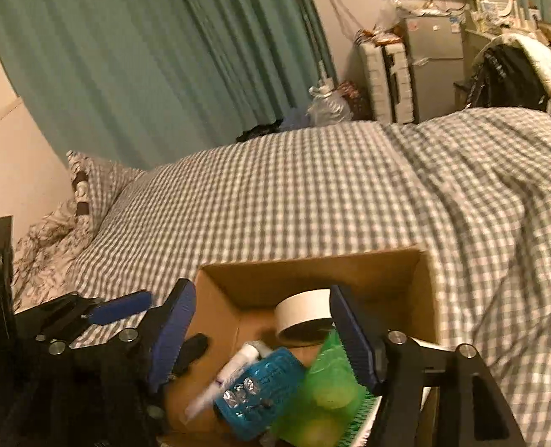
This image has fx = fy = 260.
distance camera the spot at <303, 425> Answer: Roughly 11.7 centimetres.
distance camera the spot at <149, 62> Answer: Roughly 113.9 centimetres.
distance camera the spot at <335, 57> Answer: Roughly 168.8 centimetres.
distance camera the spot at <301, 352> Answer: Roughly 27.3 centimetres.
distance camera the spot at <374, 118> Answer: Roughly 162.1 centimetres.
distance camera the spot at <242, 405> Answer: Roughly 20.3 centimetres.
